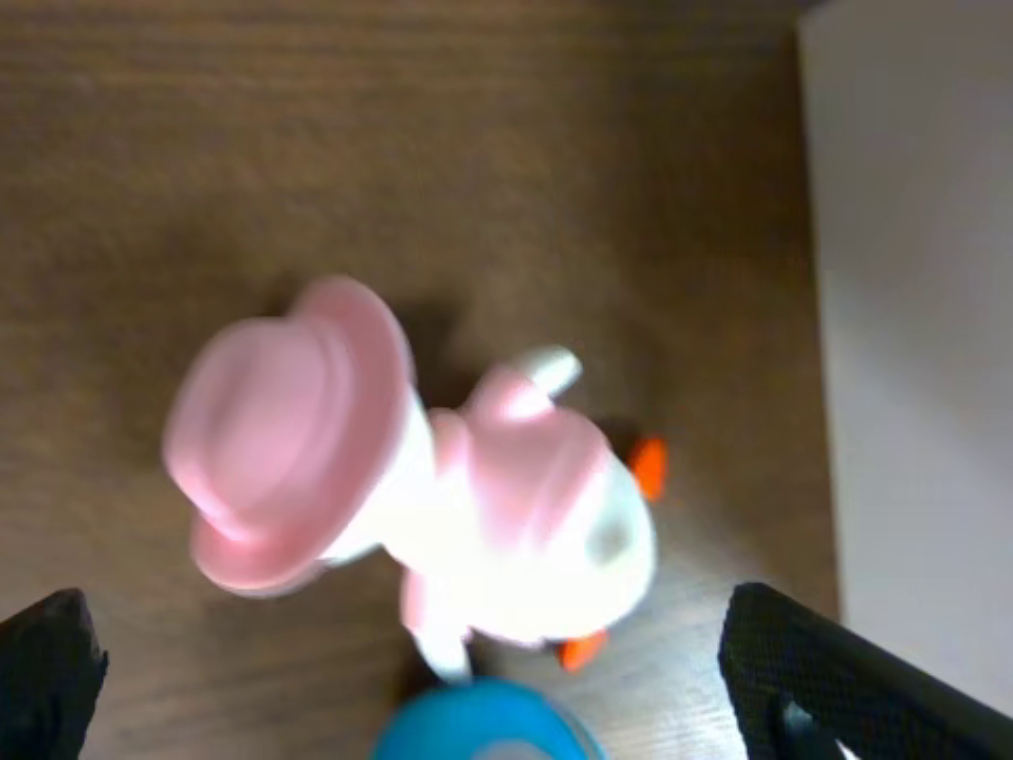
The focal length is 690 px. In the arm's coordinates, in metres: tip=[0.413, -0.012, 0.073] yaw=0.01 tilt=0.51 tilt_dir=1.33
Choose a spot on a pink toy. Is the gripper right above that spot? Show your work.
Pink toy: pixel (488, 488)
Where the gripper would land: (380, 547)
Offset right in the image ≈ 0.022 m
Offset up in the image ≈ 0.013 m
Image right, in the arm's axes = (cos(yaw), sin(yaw)) = (cos(0.01), sin(0.01)) = (1.000, 0.010)
Image up, in the arm's axes = (-sin(yaw), cos(yaw)) = (-0.010, 1.000)
Move = offset right × image right + offset up × image up = 0.022 × (1.000, 0.010) + 0.013 × (-0.010, 1.000) = (0.022, 0.013) m
Goal = tip + move = (0.413, -0.012) + (0.022, 0.013) = (0.435, 0.001) m
Length of the move = √(0.022² + 0.013²) = 0.026 m
Lined up (within 0.02 m)? 0.026 ≥ 0.02, so no
